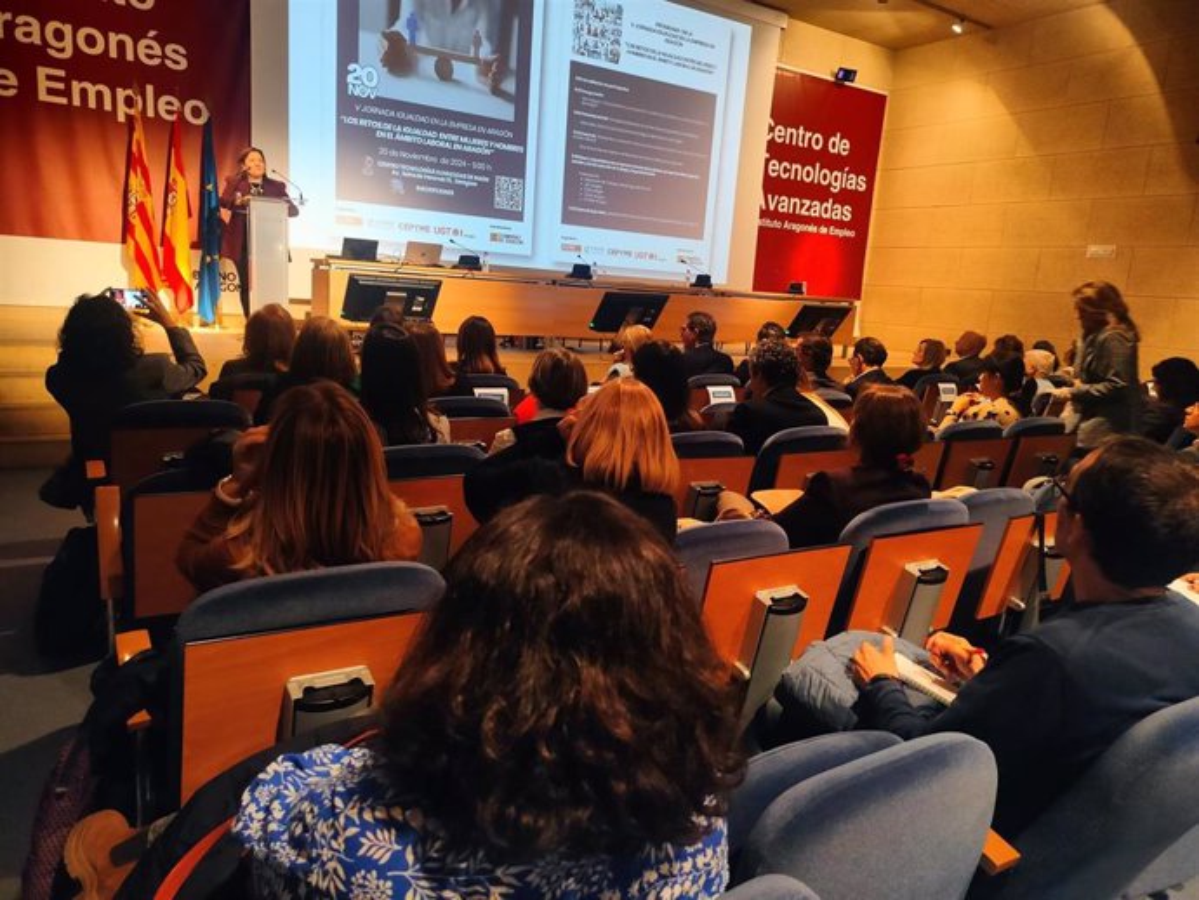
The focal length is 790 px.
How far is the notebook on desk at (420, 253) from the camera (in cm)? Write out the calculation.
Endpoints: (404, 251), (442, 256)
Actual span: about 32.3 cm
Span in pixels = sqrt((442 - 404)^2 + (256 - 251)^2) = 38 px
Depth = focal length * actual span / span in pixels = 790 * 32.3 / 38 = 671.5 cm
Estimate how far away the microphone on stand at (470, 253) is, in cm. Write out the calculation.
Endpoints: (450, 240), (484, 268)
Actual span: about 39.4 cm
Span in pixels = sqrt((484 - 450)^2 + (268 - 240)^2) = 44 px
Depth = focal length * actual span / span in pixels = 790 * 39.4 / 44 = 707.4 cm
